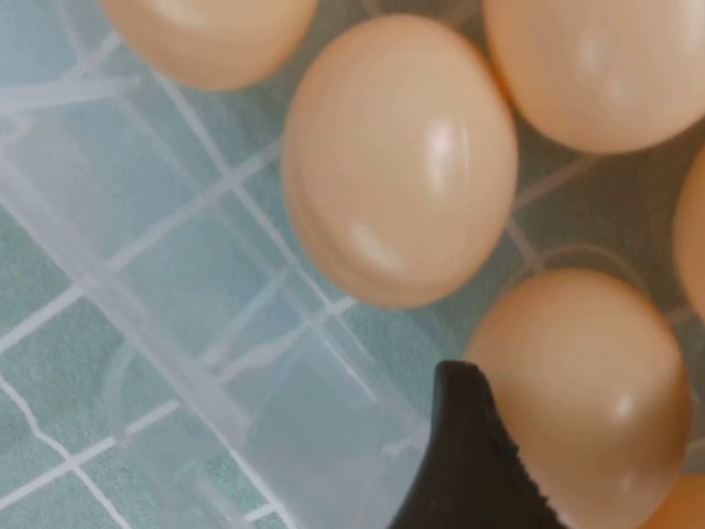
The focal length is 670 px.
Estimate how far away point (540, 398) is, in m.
0.115
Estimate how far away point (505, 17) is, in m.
0.105
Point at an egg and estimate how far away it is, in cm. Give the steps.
Position in the image: (400, 157)
Opposite edges: (282, 160), (517, 160)
Apparent size = 517 - 282 = 235 px
True size: about 4.0 cm
Distance = focal length * true size / apparent size = 670 * 4.0 / 235 = 11.4 cm
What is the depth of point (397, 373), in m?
0.159
